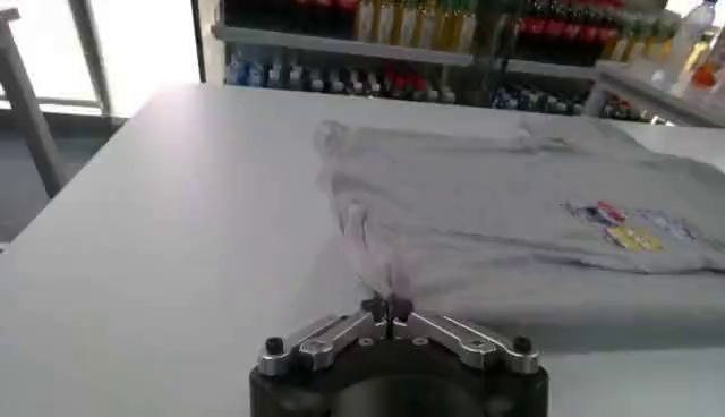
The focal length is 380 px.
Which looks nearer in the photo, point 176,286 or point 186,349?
point 186,349

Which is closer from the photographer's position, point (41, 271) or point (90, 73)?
point (41, 271)

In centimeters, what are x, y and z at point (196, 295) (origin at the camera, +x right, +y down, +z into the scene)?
(-11.5, 5.7, 25.7)

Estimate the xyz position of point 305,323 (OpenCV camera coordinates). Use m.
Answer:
(-0.039, 0.074, 0.251)

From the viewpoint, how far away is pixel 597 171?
19.08 inches

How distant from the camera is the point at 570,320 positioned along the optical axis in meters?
0.263

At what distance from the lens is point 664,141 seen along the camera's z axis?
2.141 ft

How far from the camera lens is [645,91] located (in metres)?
1.084

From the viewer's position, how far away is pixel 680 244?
1.219 feet

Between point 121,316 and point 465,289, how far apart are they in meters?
0.223

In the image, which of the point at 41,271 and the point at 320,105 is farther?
the point at 320,105

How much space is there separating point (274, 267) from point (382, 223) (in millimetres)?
96

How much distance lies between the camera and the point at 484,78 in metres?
1.300

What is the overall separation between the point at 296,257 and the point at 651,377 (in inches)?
10.44

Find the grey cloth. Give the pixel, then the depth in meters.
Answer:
(476, 203), 0.385 meters

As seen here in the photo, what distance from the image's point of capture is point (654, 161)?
541mm

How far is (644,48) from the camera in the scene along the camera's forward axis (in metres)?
1.429

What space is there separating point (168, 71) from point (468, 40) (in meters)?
1.424
